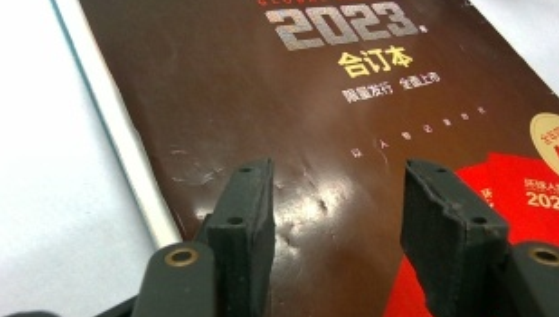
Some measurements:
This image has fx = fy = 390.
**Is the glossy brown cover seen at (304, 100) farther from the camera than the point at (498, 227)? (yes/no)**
Yes

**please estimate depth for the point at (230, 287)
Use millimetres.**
72 millimetres

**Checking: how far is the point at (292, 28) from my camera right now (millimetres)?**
166 millimetres

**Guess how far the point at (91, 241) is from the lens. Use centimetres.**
10 centimetres

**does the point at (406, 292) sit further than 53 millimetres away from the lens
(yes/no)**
Yes

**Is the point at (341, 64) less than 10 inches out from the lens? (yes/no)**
Yes

